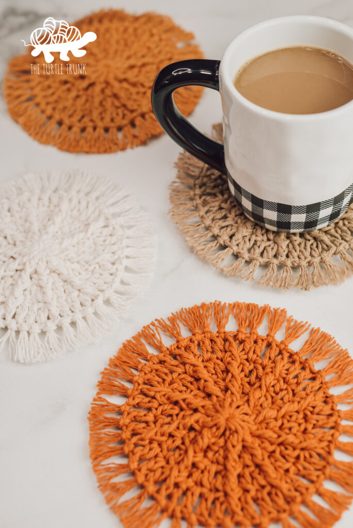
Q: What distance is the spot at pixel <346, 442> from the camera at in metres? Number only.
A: 0.466
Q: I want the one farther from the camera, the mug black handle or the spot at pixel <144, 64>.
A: spot at pixel <144, 64>
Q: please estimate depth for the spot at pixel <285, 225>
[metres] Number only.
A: 0.520
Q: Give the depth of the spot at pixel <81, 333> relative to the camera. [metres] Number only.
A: 0.519
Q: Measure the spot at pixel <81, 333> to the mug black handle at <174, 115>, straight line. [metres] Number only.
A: 0.157
